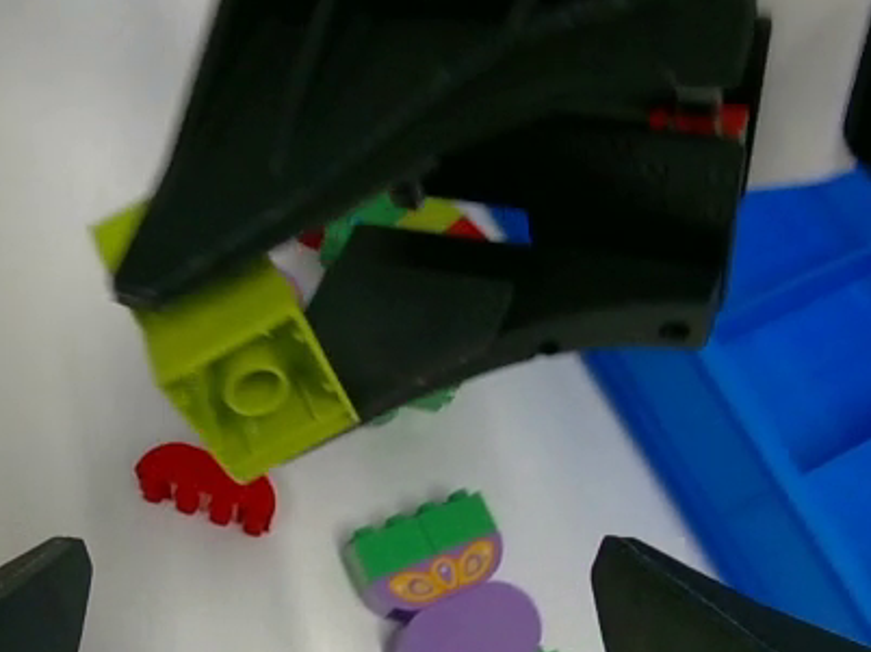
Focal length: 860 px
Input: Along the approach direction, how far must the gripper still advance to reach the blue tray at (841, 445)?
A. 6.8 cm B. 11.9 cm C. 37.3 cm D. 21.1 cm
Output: D
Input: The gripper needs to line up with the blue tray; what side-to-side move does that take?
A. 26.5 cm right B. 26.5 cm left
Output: A
